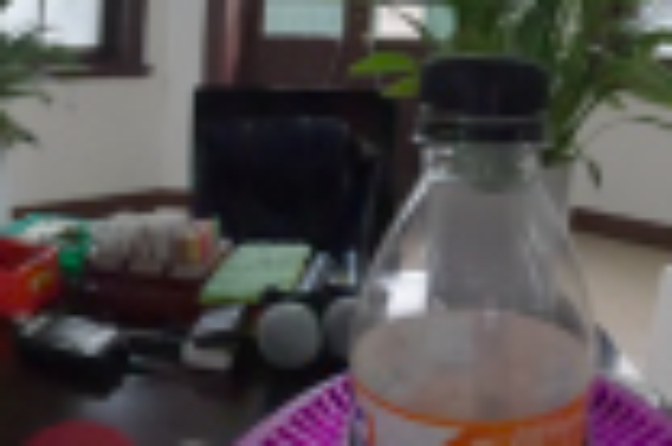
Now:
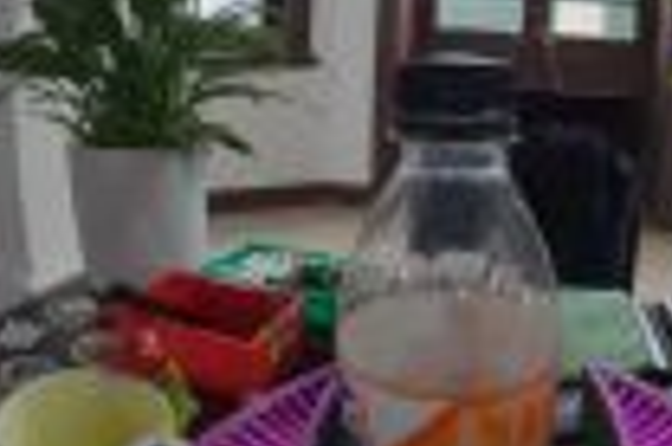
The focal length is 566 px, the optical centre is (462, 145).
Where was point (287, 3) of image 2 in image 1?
[124, 13]
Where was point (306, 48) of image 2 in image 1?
[139, 57]
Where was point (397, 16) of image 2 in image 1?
[224, 23]
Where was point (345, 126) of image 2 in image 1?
[178, 133]
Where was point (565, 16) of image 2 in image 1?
[385, 19]
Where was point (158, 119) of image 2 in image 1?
out of view
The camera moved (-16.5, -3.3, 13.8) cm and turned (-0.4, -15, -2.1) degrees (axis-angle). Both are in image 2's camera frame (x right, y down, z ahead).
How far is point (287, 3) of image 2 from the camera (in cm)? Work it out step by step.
In image 1: (124, 13)
Lens distortion: too large to triangulate
Depth ~ 332.4 cm
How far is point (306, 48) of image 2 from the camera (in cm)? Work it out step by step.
In image 1: (139, 57)
Lens distortion: too large to triangulate
Depth ~ 340.2 cm
